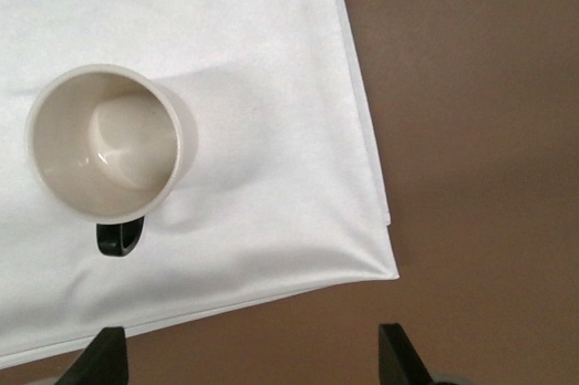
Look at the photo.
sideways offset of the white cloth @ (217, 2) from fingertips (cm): left: 3.7
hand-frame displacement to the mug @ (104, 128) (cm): left: 12.7; up: 7.6; forward: 18.1
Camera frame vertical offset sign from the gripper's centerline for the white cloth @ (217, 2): up
